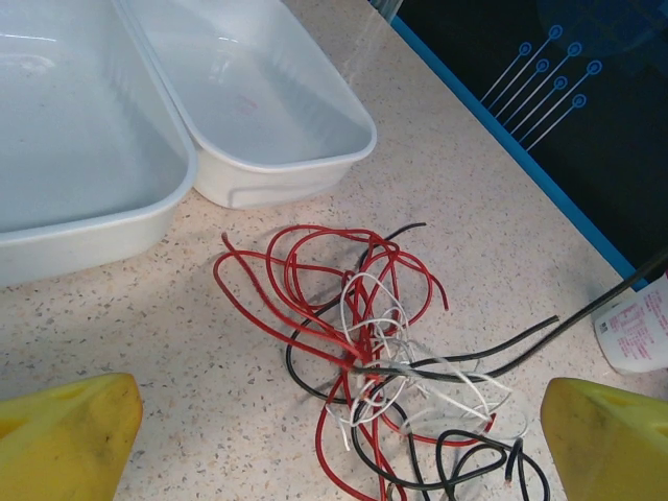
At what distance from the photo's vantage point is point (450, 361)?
325mm

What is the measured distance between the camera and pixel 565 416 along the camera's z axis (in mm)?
85

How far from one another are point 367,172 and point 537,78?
0.353 m

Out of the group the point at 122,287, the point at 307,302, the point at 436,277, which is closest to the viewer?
the point at 122,287

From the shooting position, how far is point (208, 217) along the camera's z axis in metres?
0.307

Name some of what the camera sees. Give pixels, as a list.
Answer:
- cables [377,355]

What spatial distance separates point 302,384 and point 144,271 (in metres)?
0.126

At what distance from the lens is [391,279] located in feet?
1.146

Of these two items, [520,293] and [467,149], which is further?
[467,149]

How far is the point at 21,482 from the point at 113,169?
0.273 m

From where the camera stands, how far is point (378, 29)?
63.0 cm

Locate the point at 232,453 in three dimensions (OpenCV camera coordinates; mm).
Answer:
(-57, 114, 226)

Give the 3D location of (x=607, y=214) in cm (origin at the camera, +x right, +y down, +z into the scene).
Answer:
(38.8, -5.0, 57.0)

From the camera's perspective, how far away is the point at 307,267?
31.8cm

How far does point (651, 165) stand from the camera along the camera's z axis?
51.7cm

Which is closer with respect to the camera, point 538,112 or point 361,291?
point 361,291

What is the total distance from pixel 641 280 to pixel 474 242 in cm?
29.9

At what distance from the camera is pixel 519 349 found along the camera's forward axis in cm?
36.6
